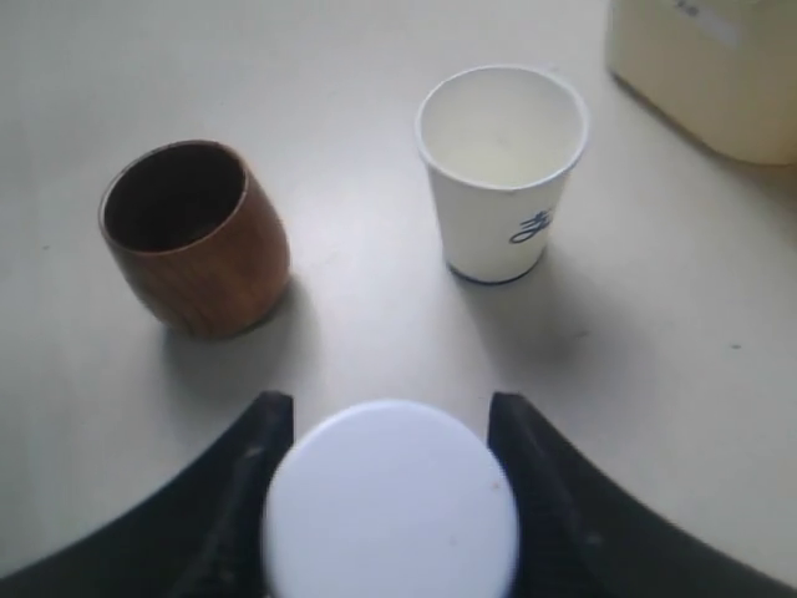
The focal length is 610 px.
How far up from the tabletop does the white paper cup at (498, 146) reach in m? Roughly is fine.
About 0.09 m.
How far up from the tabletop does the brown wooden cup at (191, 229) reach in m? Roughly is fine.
About 0.08 m.
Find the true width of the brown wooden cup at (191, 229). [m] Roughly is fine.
About 0.07 m.
